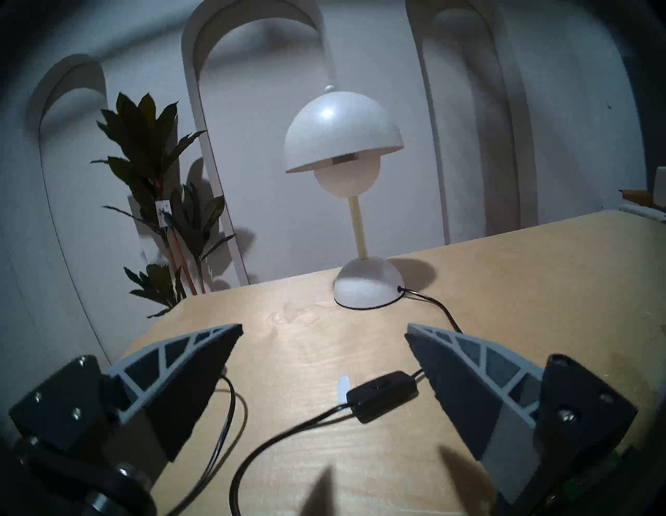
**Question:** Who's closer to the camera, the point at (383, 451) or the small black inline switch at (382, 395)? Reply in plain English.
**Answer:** Of the point at (383, 451) and the small black inline switch at (382, 395), nearest the camera position is the point at (383, 451).

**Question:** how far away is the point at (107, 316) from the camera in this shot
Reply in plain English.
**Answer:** From where the picture was taken, the point at (107, 316) is about 1623 millimetres away.

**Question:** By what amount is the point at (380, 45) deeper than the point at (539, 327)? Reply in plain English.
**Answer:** The distance from the camera to the point at (380, 45) exceeds that to the point at (539, 327) by 1036 millimetres.

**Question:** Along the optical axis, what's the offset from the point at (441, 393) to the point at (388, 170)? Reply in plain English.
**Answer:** Relative to the camera, the point at (388, 170) is deeper than the point at (441, 393) by 1387 millimetres.

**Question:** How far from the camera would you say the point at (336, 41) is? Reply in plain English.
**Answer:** The depth of the point at (336, 41) is 1255 millimetres.

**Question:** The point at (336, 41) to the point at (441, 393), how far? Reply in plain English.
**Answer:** The 3D distance between the point at (336, 41) and the point at (441, 393) comes to 1709 millimetres.

